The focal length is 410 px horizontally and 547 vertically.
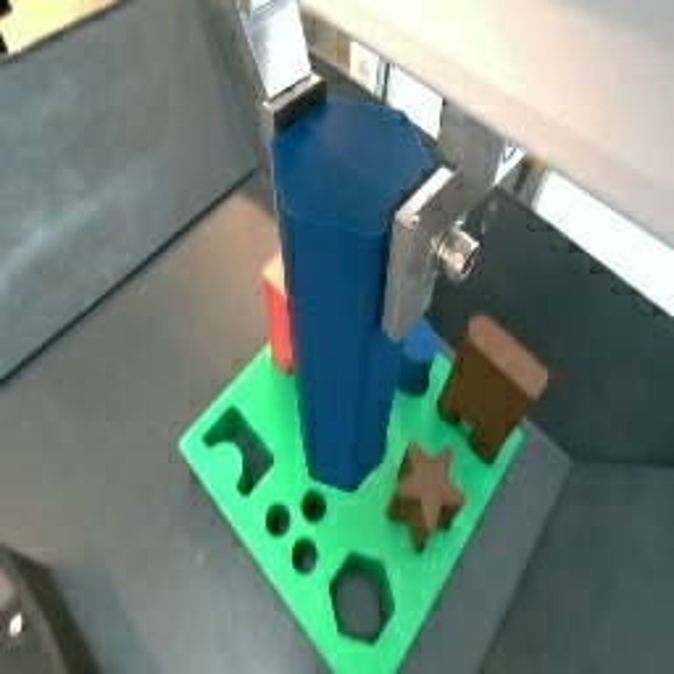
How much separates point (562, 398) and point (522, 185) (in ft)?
1.29

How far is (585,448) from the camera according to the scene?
41.4 cm

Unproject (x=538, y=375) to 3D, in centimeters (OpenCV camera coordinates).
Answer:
(15.2, 2.1, 29.7)

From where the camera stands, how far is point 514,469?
0.42 meters

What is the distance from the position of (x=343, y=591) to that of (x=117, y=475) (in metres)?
0.24

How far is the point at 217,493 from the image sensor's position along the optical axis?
14.01 inches

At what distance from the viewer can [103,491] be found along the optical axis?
403mm

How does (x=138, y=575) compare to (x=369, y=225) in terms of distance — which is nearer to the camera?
(x=369, y=225)

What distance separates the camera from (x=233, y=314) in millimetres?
495

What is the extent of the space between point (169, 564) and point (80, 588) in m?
0.08

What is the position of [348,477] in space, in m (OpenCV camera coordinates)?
(0.010, 0.053, 0.206)

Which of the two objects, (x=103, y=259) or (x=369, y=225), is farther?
(x=103, y=259)

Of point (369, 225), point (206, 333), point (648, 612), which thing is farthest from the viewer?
point (206, 333)

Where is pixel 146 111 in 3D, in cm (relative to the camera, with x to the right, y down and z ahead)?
(-23.2, -21.4, 51.7)

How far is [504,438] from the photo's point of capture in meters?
0.34

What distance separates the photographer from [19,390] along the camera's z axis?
1.458 feet

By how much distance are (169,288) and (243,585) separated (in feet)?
0.92

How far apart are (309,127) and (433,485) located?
0.24m

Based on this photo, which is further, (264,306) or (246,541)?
(264,306)

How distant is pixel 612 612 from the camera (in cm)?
31.4

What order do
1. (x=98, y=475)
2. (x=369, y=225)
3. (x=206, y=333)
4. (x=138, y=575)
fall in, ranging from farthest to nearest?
(x=206, y=333), (x=98, y=475), (x=138, y=575), (x=369, y=225)

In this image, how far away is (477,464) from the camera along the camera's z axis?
0.37 meters

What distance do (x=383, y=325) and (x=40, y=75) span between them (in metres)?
0.52
